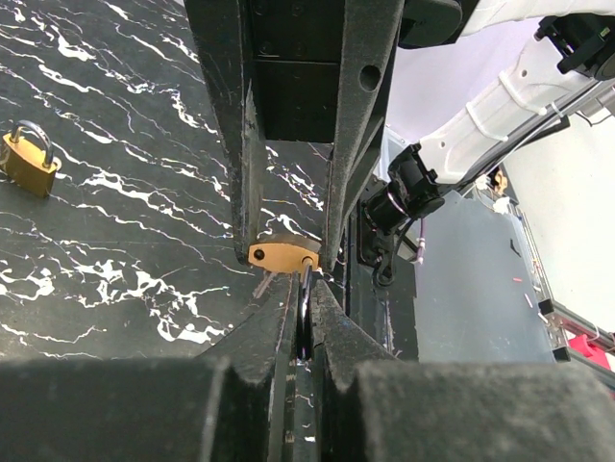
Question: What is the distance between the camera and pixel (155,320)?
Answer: about 385 mm

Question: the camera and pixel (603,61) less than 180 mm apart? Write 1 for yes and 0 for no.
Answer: 0

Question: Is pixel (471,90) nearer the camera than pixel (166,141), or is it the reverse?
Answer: pixel (166,141)

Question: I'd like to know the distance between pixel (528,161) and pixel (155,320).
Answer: about 3240 mm

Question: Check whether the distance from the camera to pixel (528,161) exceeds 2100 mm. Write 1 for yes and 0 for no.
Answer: 1

